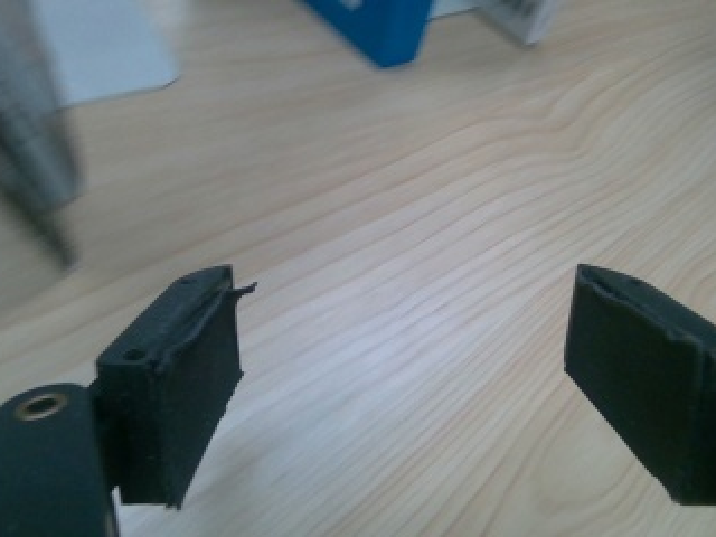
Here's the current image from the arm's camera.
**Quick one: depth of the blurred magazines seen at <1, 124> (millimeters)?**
120mm

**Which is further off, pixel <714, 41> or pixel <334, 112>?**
pixel <714, 41>

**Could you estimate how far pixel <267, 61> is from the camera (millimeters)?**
239mm

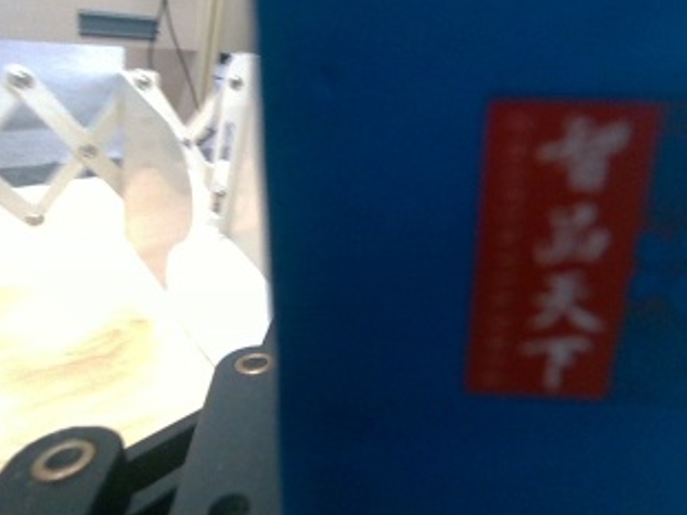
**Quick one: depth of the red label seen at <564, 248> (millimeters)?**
42mm

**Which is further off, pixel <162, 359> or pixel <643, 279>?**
pixel <162, 359>

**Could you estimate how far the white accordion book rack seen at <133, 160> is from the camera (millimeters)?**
335mm

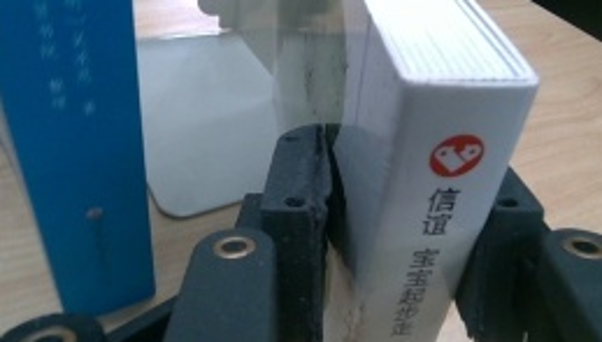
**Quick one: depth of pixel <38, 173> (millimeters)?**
120mm

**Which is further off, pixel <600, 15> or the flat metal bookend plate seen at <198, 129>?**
pixel <600, 15>

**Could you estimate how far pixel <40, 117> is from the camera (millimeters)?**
111mm

